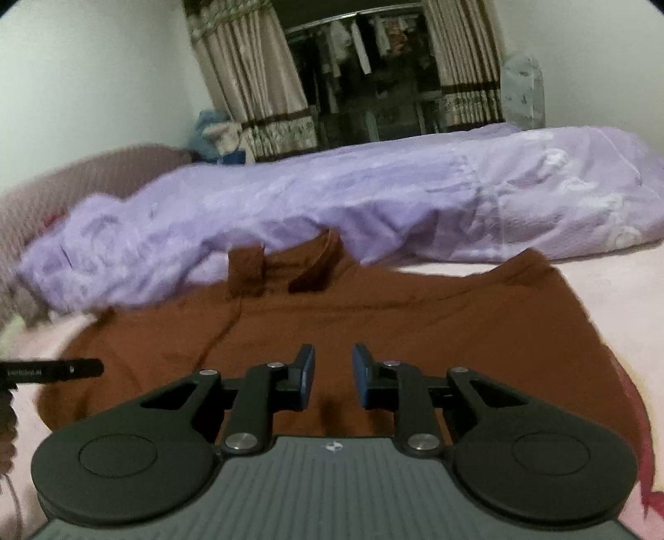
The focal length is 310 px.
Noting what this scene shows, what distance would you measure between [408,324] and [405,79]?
355.2 cm

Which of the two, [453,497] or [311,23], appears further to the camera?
[311,23]

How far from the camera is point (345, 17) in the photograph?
2.14 metres

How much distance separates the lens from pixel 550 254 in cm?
32.8

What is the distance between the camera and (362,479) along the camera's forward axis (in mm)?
46

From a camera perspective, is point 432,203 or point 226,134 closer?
point 432,203

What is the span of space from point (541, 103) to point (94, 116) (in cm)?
315.3

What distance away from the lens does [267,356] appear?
0.21 meters

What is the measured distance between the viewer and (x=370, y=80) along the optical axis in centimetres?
281.2

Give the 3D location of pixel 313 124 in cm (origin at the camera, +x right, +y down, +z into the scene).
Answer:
(-16.8, -117.5, 218.0)

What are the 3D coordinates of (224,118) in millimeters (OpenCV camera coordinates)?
(-963, -1380, 2317)

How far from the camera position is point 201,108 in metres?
2.38

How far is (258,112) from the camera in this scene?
6.860ft

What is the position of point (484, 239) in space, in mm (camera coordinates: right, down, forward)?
(197, -50, 371)

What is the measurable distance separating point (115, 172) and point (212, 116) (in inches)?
48.67

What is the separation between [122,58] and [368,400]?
9.260 ft

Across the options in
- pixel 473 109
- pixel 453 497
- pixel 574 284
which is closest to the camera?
pixel 453 497

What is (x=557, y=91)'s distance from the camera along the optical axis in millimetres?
1357

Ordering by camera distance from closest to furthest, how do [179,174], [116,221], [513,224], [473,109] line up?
[513,224] → [116,221] → [179,174] → [473,109]

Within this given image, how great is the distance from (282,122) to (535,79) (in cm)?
192.9

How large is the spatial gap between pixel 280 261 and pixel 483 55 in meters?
2.41

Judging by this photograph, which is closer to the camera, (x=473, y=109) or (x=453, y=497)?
(x=453, y=497)

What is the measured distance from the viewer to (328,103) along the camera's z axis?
295.3cm
